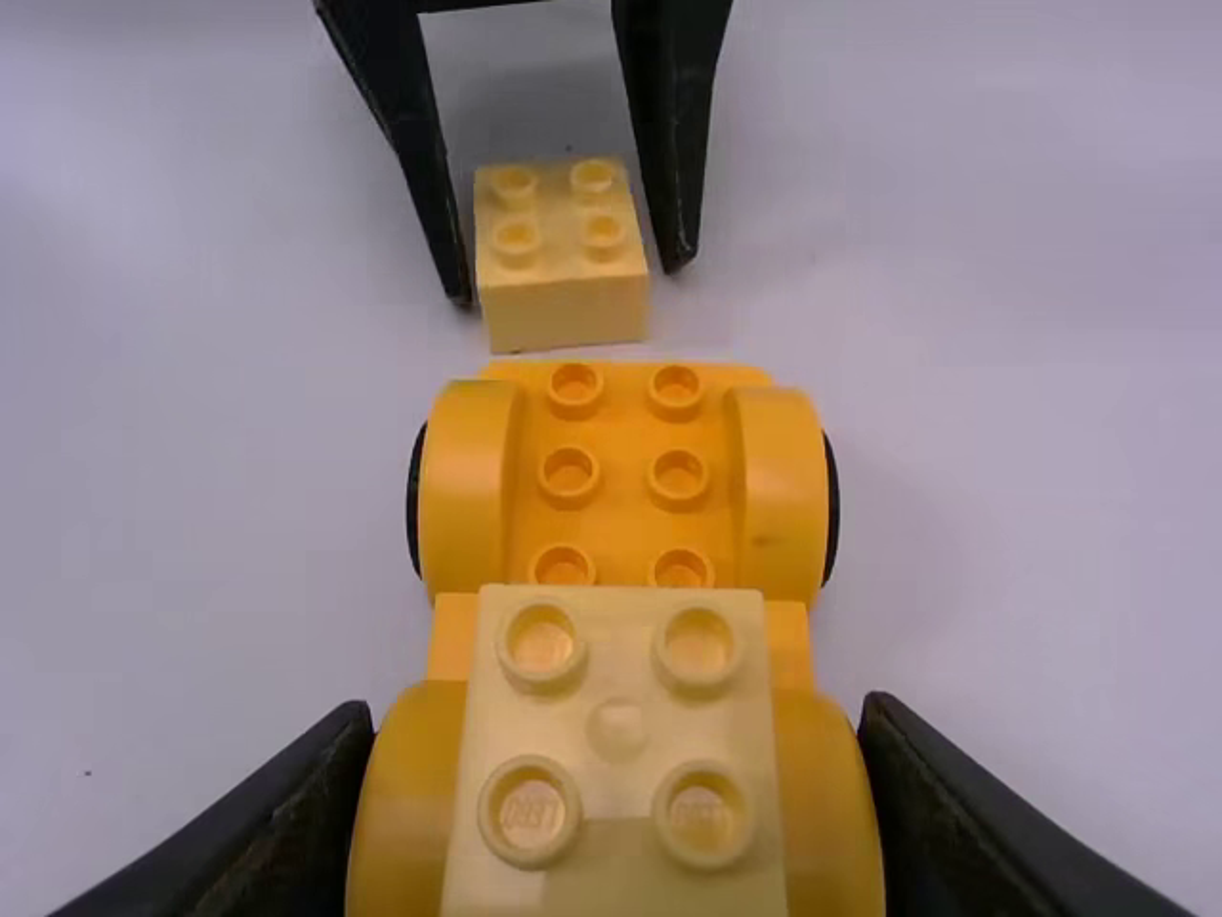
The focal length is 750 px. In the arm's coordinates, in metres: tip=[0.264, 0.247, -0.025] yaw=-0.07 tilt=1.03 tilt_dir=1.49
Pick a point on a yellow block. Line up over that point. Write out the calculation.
Yellow block: pixel (634, 472)
Where the gripper would land: (618, 742)
Gap right in the picture: about 0.003 m
Gap up in the picture: about 0.037 m
Picture right, in the arm's axes = (cos(yaw), sin(yaw)) = (cos(-0.07), sin(-0.07)) = (0.998, -0.070)
Picture up, in the arm's axes = (-sin(yaw), cos(yaw)) = (0.070, 0.998)
Move = gap right * picture right + gap up * picture up = 0.003 * (0.998, -0.070) + 0.037 * (0.070, 0.998) = (0.006, 0.037) m
New position = tip + move = (0.264, 0.247) + (0.006, 0.037) = (0.270, 0.284) m
Distance to move = sqrt(0.006^2 + 0.037^2) = 0.037 m
Already lined up (within 0.02 m)? 0.037 >= 0.02, so no
